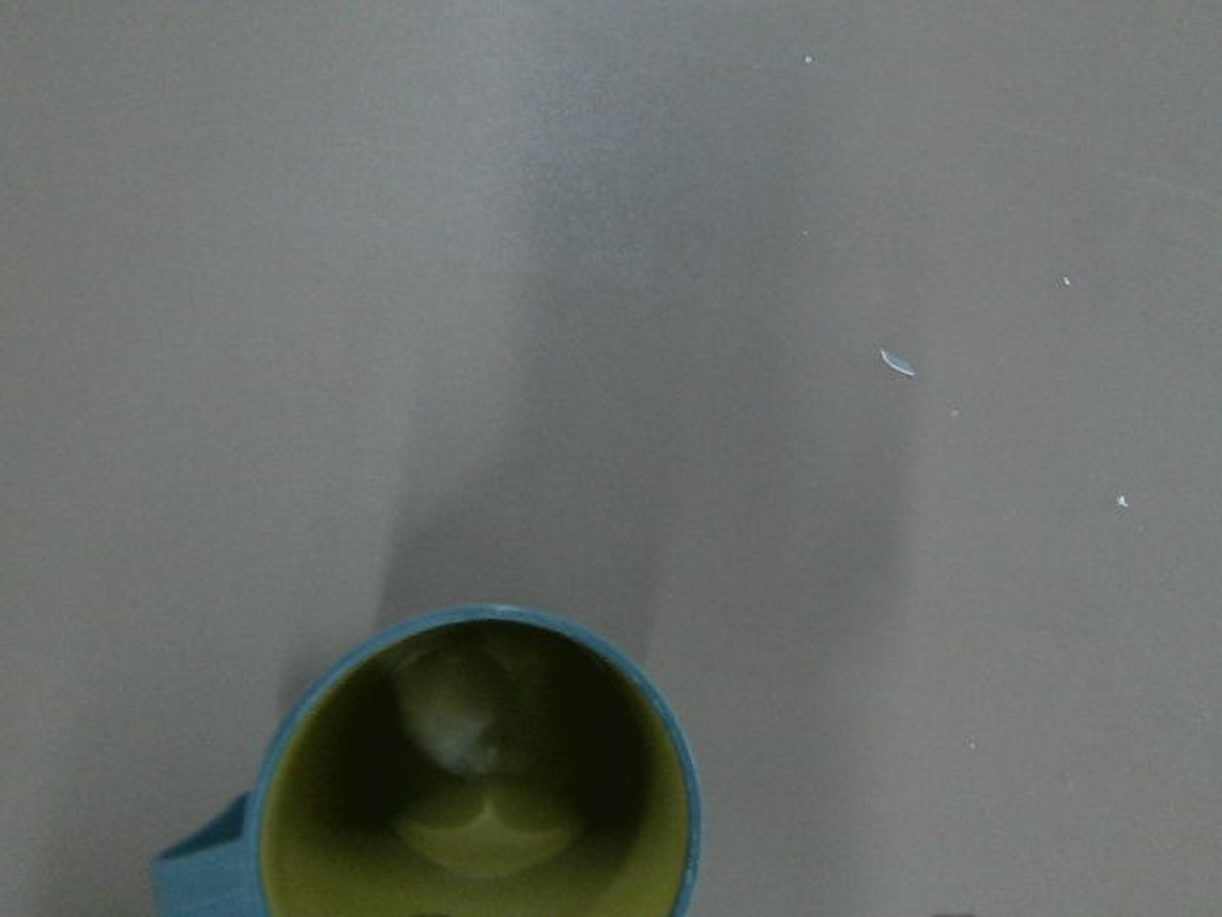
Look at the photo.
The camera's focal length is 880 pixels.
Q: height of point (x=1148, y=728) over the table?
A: 0.0 cm
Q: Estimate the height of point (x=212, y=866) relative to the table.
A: 8.1 cm
